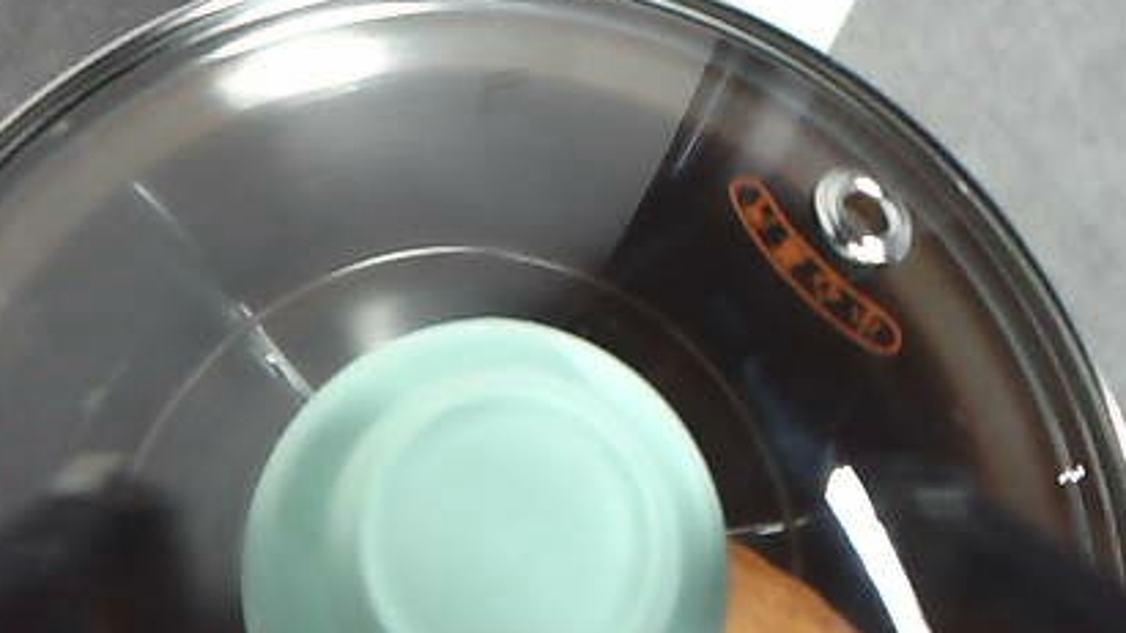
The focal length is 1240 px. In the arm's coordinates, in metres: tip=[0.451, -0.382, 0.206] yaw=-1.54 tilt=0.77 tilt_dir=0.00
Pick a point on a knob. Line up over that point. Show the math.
Knob: pixel (486, 568)
Spot straight below the gripper: (515, 503)
Error right in the picture ≈ -0.003 m
Error up in the picture ≈ -0.009 m
Picture right, in the arm's axes = (cos(yaw), sin(yaw)) = (cos(-1.54), sin(-1.54)) = (0.031, -1.000)
Picture up, in the arm's axes = (-sin(yaw), cos(yaw)) = (1.000, 0.031)
Move = error right * picture right + error up * picture up = -0.003 * (0.031, -1.000) + (-0.009) * (1.000, 0.031) = (-0.009, 0.003) m
New position = tip + move = (0.451, -0.382) + (-0.009, 0.003) = (0.442, -0.379) m
Distance to move = sqrt((-0.009)^2 + 0.003^2) = 0.009 m
Lined up already (within 0.02 m)? 0.009 < 0.02, so yes
